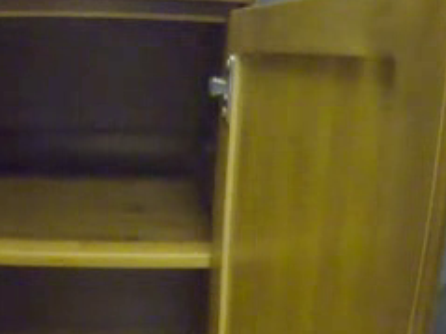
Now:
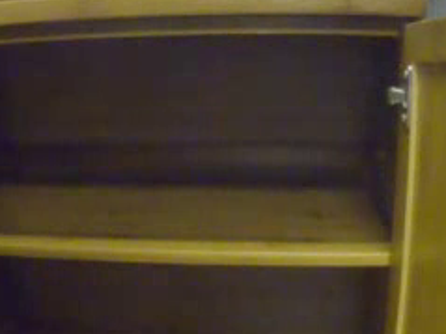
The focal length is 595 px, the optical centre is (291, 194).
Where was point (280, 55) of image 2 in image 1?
[109, 39]
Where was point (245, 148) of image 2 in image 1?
[68, 137]
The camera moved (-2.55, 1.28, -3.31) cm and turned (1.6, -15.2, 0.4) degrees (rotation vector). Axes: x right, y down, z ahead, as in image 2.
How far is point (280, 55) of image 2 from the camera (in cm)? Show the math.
In image 1: (109, 39)
Lens distortion: too large to triangulate
Depth by eye ≈ 84.3 cm
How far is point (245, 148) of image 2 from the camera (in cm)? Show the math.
In image 1: (68, 137)
Lens distortion: too large to triangulate
Depth by eye ≈ 87.2 cm
